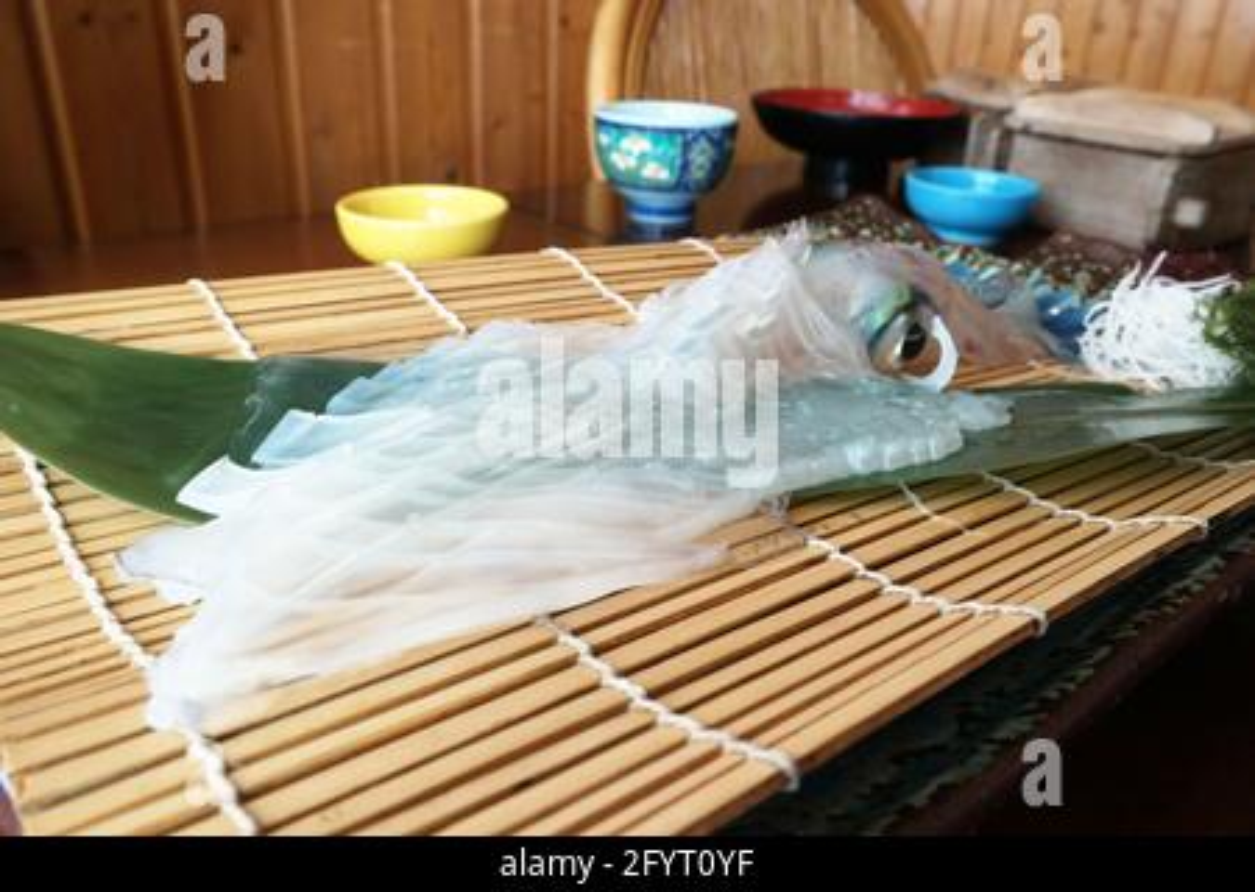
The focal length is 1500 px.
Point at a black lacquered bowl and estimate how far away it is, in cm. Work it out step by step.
Pixel: (854, 132)
Edges: (762, 126), (960, 132)
Span in the image = sqrt((960 - 762)^2 + (132 - 126)^2) = 198 px
Physical span: about 12.8 cm
Depth = focal length * physical span / span in the image = 1500 * 12.8 / 198 = 97.0 cm
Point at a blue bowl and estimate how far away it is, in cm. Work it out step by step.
Pixel: (665, 157)
Edges: (598, 157), (732, 154)
Span in the image = sqrt((732 - 598)^2 + (157 - 154)^2) = 134 px
Physical span: about 7.6 cm
Depth = focal length * physical span / span in the image = 1500 * 7.6 / 134 = 85.1 cm
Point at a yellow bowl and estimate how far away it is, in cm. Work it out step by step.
Pixel: (419, 221)
Edges: (341, 224), (503, 218)
Span in the image = sqrt((503 - 341)^2 + (224 - 218)^2) = 162 px
Physical span: about 8.1 cm
Depth = focal length * physical span / span in the image = 1500 * 8.1 / 162 = 75.0 cm
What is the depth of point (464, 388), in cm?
54.3
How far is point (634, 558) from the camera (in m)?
0.487
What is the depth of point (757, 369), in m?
0.570
